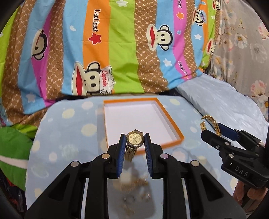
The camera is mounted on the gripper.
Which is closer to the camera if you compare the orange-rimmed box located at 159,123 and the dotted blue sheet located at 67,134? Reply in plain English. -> Of the orange-rimmed box located at 159,123 and the dotted blue sheet located at 67,134, the one in front from the camera's view is the dotted blue sheet.
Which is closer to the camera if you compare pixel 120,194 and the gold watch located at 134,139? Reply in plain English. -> Of pixel 120,194 and the gold watch located at 134,139, the one in front from the camera's view is the gold watch located at 134,139.
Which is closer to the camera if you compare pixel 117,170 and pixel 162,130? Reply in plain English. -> Of pixel 117,170 and pixel 162,130, the one in front from the camera's view is pixel 117,170.
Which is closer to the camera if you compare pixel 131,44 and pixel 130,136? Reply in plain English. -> Of pixel 131,44 and pixel 130,136, the one in front from the camera's view is pixel 130,136.
